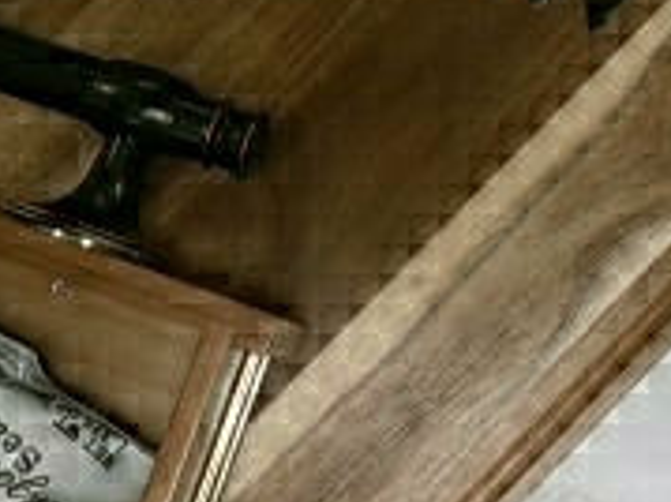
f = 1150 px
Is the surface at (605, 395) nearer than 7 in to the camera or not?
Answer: Nope
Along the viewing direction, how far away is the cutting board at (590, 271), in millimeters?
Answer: 422 mm or so.
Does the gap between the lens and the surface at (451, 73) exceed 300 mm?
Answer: Yep
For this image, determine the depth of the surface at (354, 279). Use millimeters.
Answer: It's roughly 430 mm from the lens.
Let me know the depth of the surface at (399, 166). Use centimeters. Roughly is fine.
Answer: Roughly 43 cm from the viewpoint.
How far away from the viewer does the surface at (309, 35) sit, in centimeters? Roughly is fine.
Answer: I'd estimate 44 cm.
